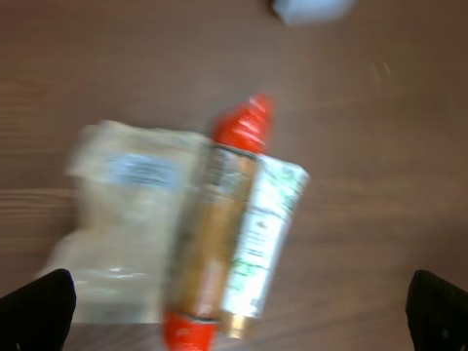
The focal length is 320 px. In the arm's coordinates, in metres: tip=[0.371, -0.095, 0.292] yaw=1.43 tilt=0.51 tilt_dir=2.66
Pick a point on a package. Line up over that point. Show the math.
Package: pixel (137, 165)
Spot straight below the gripper: (190, 211)
Error right in the picture ≈ -0.058 m
Error up in the picture ≈ 0.051 m
Picture right, in the arm's axes = (cos(yaw), sin(yaw)) = (cos(1.43), sin(1.43)) = (0.140, 0.990)
Picture up, in the arm's axes = (-sin(yaw), cos(yaw)) = (-0.990, 0.140)
Move = error right · picture right + error up · picture up = -0.058 · (0.140, 0.990) + 0.051 · (-0.990, 0.140) = (-0.059, -0.050) m
New position = tip + move = (0.371, -0.095) + (-0.059, -0.050) = (0.312, -0.145) m
Distance to move = √((-0.059)² + (-0.050)²) = 0.077 m
Lined up already (within 0.02 m)? 0.077 ≥ 0.02, so no
